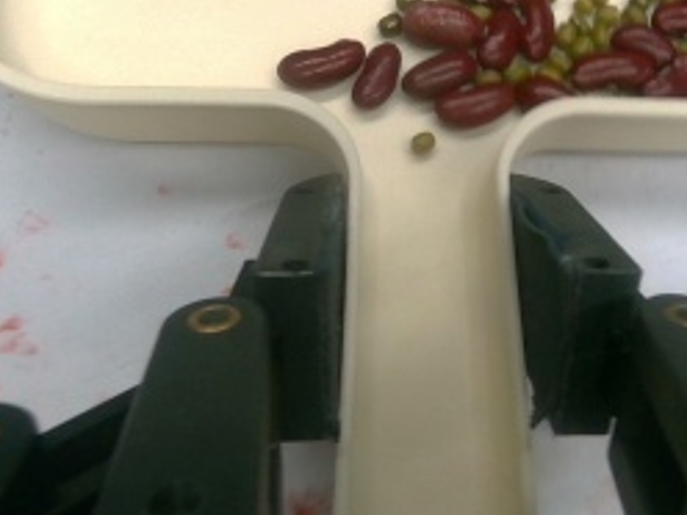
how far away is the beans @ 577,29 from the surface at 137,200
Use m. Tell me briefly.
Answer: The direct distance between the surface at 137,200 and the beans @ 577,29 works out to 0.094 metres.
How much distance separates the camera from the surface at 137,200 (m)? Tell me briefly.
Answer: The camera sees the surface at 137,200 at a depth of 0.118 metres.
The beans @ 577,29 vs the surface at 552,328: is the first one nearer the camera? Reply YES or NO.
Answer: NO
